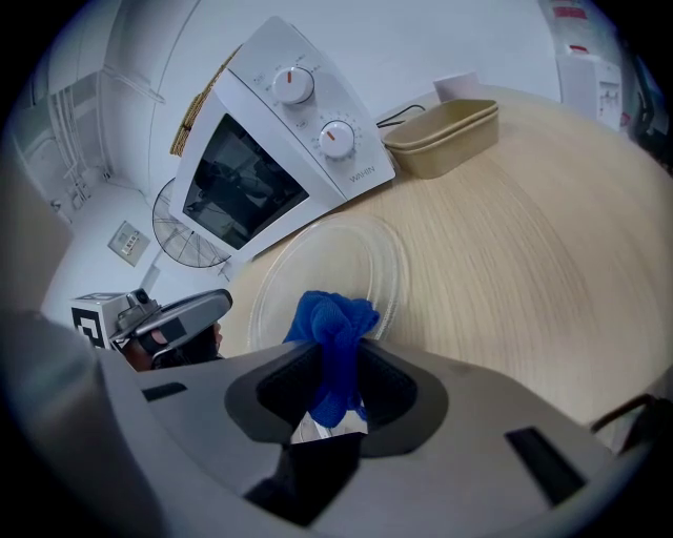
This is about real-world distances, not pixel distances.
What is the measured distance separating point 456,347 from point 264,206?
1.029 feet

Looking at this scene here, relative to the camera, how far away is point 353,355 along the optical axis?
100mm

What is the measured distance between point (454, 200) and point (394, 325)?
14.1 centimetres

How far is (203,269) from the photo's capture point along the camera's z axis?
79.86 inches

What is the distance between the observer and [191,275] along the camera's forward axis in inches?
74.72

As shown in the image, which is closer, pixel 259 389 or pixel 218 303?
pixel 259 389

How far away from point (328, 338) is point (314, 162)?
20.1 centimetres

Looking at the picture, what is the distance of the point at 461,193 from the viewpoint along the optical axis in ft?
0.452

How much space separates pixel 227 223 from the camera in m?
0.294

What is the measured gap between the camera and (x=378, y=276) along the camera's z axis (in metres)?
0.150

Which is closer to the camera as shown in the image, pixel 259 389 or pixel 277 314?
pixel 259 389

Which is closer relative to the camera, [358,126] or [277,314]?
[358,126]

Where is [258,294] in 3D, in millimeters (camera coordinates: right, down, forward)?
(-150, 54, 275)

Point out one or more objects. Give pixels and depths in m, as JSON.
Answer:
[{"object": "blue cloth", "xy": [331, 321], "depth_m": 0.103}]

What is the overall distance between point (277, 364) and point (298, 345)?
2.8 centimetres

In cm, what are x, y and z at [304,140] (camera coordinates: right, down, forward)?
(-4.2, -15.1, 16.0)

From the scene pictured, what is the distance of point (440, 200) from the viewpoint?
15.1 cm

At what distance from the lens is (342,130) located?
140mm
